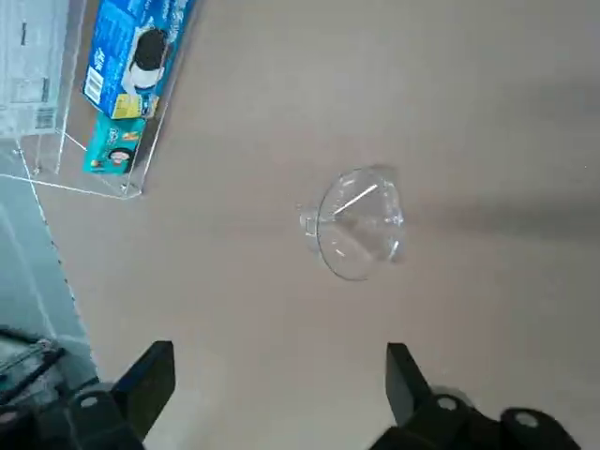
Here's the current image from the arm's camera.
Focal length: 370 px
Q: how far to the funnel from gripper tips in each direction
I need it in cm. Positive means right and down and forward.
A: +6.8, -2.5, +27.0
